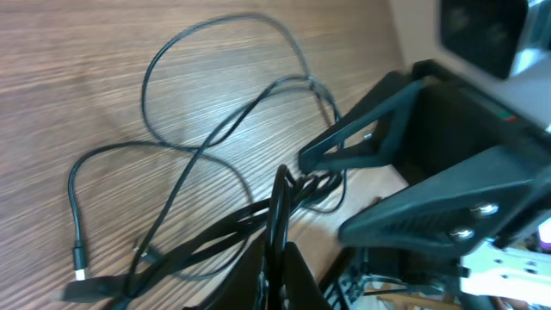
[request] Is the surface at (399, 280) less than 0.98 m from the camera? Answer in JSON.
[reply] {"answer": true}
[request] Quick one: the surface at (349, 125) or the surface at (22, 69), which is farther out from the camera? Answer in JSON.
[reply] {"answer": "surface at (22, 69)"}
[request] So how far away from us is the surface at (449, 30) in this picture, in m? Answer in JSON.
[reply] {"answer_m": 0.132}
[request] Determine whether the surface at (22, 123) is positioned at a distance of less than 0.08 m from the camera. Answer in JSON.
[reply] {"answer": false}
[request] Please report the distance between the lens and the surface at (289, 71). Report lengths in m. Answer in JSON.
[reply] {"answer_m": 0.419}
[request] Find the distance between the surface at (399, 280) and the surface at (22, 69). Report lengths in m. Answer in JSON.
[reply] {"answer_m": 0.498}
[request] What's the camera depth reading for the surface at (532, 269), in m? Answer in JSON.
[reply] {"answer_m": 0.323}
